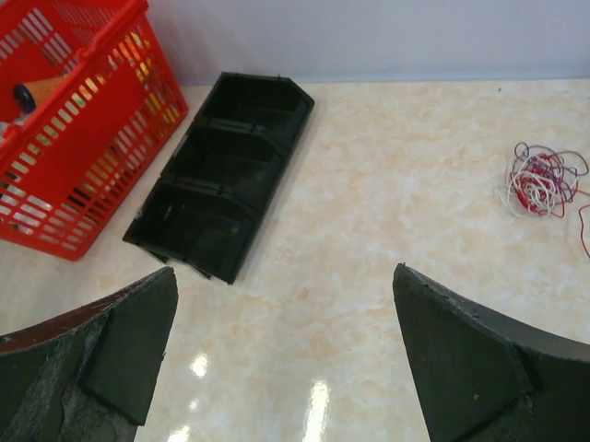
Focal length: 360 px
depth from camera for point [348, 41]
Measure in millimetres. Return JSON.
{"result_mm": 641}
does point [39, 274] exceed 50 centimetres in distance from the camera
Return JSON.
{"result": true}
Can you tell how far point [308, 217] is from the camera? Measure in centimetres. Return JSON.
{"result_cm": 58.3}
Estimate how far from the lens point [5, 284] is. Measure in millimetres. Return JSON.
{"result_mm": 666}
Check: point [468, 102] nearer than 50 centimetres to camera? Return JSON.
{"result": false}
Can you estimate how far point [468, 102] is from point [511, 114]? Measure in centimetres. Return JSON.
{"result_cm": 6.9}
